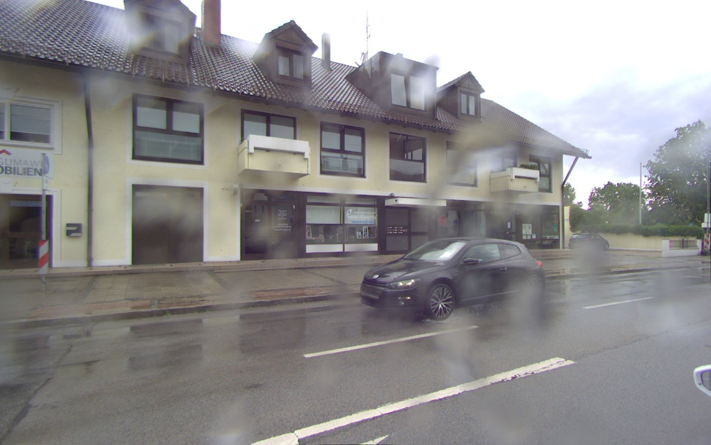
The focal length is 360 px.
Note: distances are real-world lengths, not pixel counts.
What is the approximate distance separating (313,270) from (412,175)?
28.2ft

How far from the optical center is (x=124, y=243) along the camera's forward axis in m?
12.0

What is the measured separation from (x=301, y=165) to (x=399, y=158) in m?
8.29

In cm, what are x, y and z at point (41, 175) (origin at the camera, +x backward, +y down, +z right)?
(-1094, -143, -952)

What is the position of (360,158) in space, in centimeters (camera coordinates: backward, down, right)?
(-1675, -292, 9)

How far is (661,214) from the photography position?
33311 millimetres

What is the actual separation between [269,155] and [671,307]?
11656 millimetres

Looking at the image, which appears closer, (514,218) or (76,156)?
(76,156)

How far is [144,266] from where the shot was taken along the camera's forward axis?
36.8 ft

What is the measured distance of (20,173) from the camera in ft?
35.2

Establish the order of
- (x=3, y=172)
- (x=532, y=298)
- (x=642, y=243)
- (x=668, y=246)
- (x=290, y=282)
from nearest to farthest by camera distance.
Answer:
(x=532, y=298) < (x=290, y=282) < (x=3, y=172) < (x=668, y=246) < (x=642, y=243)

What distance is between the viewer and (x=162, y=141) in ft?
41.5

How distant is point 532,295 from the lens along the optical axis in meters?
7.89

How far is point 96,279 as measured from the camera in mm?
9457

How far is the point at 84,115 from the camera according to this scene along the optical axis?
36.7 ft

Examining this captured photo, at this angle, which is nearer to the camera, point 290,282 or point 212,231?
point 290,282

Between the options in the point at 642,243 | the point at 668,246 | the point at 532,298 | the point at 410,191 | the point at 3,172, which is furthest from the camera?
the point at 642,243

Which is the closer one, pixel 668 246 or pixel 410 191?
pixel 410 191

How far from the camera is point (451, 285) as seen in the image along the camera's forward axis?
644 centimetres

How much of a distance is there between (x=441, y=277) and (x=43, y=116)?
514 inches

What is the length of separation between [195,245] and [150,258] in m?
1.47

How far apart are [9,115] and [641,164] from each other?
1780 inches

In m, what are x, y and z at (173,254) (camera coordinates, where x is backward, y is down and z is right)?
(-12.70, 0.97, -6.45)
